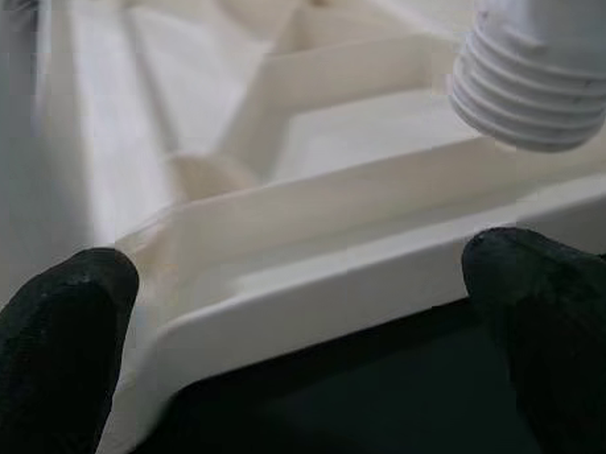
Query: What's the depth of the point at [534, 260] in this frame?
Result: around 84 millimetres
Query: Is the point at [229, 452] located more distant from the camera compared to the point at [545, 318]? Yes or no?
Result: yes
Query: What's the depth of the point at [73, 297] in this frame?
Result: around 75 millimetres
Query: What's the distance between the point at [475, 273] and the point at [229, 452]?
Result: around 94 millimetres
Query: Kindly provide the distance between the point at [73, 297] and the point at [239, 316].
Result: around 75 millimetres
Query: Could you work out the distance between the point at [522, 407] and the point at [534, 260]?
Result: around 23 millimetres
